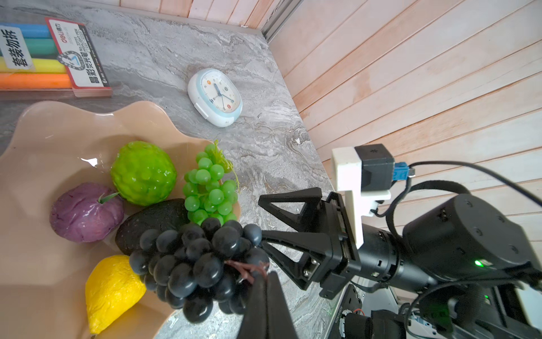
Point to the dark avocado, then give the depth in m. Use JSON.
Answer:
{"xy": [152, 217], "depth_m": 0.224}

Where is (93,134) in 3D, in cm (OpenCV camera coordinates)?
(-19.9, -4.4, 21.9)

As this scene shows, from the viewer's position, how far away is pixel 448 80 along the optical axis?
17.34 inches

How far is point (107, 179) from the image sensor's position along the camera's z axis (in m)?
0.241

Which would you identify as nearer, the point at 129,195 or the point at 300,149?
the point at 129,195

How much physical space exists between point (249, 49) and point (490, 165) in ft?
2.161

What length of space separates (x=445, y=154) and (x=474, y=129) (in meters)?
0.073

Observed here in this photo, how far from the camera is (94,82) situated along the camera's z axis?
0.253m

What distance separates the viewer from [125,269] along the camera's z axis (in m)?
0.186

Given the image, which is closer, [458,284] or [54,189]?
[458,284]

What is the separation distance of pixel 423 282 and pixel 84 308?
345 millimetres

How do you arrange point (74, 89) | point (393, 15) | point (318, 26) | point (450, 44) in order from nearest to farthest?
point (74, 89), point (450, 44), point (393, 15), point (318, 26)

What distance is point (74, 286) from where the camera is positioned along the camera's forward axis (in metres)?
0.191

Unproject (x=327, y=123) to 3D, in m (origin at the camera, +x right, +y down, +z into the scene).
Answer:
(0.210, -0.162, 0.642)

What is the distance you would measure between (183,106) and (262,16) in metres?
0.415

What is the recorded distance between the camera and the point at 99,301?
171mm

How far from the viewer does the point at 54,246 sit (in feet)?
0.629

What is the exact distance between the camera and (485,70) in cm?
40.3

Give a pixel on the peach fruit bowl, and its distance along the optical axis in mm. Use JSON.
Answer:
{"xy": [44, 164], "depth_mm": 190}
